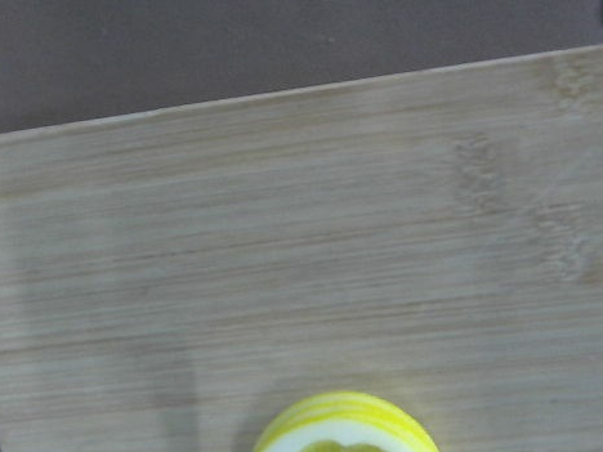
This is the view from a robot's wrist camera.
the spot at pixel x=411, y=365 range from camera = 18.5 cm
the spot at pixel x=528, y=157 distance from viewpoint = 17.6 cm
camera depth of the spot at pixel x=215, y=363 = 19.3 cm
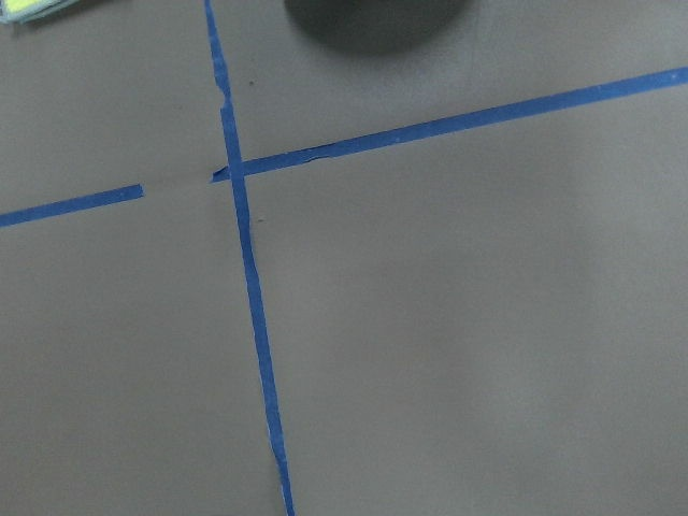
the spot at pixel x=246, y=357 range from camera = 34.7 cm
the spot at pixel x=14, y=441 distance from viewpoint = 37.8 cm
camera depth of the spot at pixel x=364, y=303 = 33.4 cm
